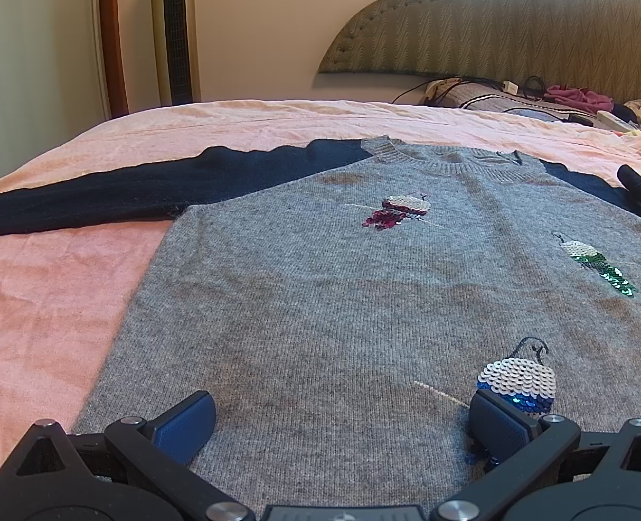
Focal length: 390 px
- Give the 3D distance separating the grey sweater at (328, 293) and point (239, 98). Use a full sentence.
- In the real scene, the grey sweater at (328, 293) and point (239, 98) are separated by 127 cm, point to point.
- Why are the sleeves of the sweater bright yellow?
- The sleeves aren't yellow; they are a dark navy or black colour.
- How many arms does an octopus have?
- An octopus has eight arms.
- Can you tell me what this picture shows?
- A grey sweater with dark sleeves and sequin decorations lies on a pink-covered bed, with a gripper's dark jaws in the foreground.
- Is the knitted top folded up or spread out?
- Spread out flat
